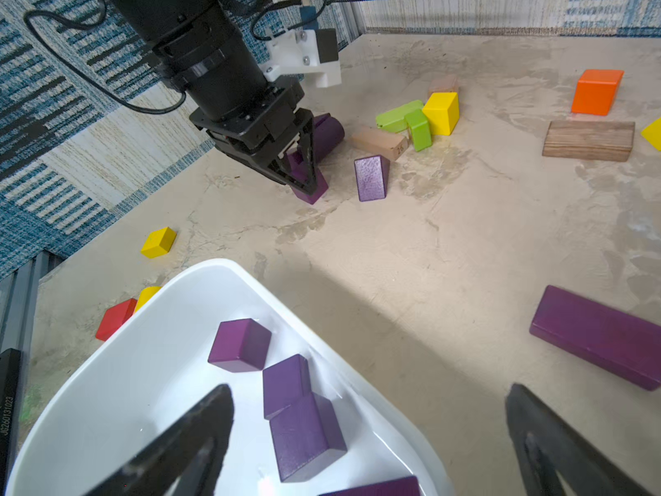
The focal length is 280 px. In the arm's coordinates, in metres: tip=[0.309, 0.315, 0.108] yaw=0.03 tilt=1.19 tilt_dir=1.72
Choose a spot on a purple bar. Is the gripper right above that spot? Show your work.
Purple bar: at (285, 377)
Spot straight below the gripper: (391, 422)
Error right in the picture ≈ -0.085 m
Error up in the picture ≈ 0.037 m
Picture right, in the arm's axes = (cos(yaw), sin(yaw)) = (cos(0.03), sin(0.03)) = (1.000, 0.030)
Picture up, in the arm's axes = (-sin(yaw), cos(yaw)) = (-0.030, 1.000)
Move = error right × picture right + error up × picture up = -0.085 × (1.000, 0.030) + 0.037 × (-0.030, 1.000) = (-0.086, 0.034) m
Goal = tip + move = (0.309, 0.315) + (-0.086, 0.034) = (0.223, 0.349) m
Length of the move = √((-0.086)² + 0.034²) = 0.092 m
Lined up (within 0.02 m)? 0.092 ≥ 0.02, so no
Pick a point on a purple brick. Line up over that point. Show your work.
Purple brick: at (610, 338)
Spot straight below the gripper: (391, 422)
Error right in the picture ≈ 0.111 m
Error up in the picture ≈ 0.041 m
Picture right, in the arm's axes = (cos(yaw), sin(yaw)) = (cos(0.03), sin(0.03)) = (1.000, 0.030)
Picture up, in the arm's axes = (-sin(yaw), cos(yaw)) = (-0.030, 1.000)
Move = error right × picture right + error up × picture up = 0.111 × (1.000, 0.030) + 0.041 × (-0.030, 1.000) = (0.110, 0.044) m
Goal = tip + move = (0.309, 0.315) + (0.110, 0.044) = (0.419, 0.359) m
Length of the move = √(0.110² + 0.044²) = 0.118 m
Lined up already (within 0.02 m)? 0.118 ≥ 0.02, so no
